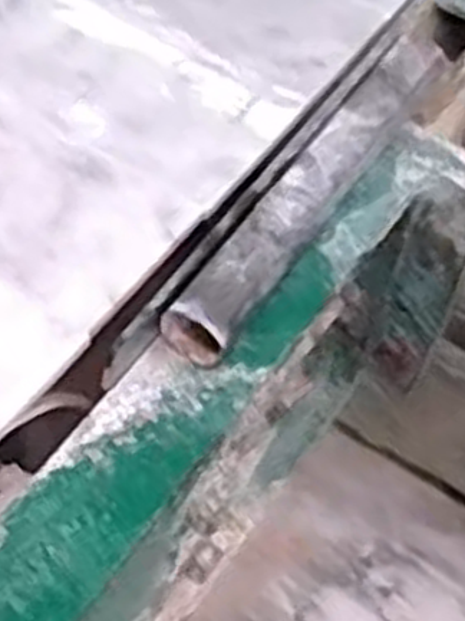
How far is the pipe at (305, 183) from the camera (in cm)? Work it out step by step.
Opposite edges: (436, 44), (175, 351)
True size ~ 22.7 cm
Size in pixels = sqrt((436 - 175)**2 + (351 - 44)**2) = 403 px
Focal length ~ 1090 px
Distance from the camera = focal length * true size / size in pixels = 1090 * 22.7 / 403 = 61.4 cm
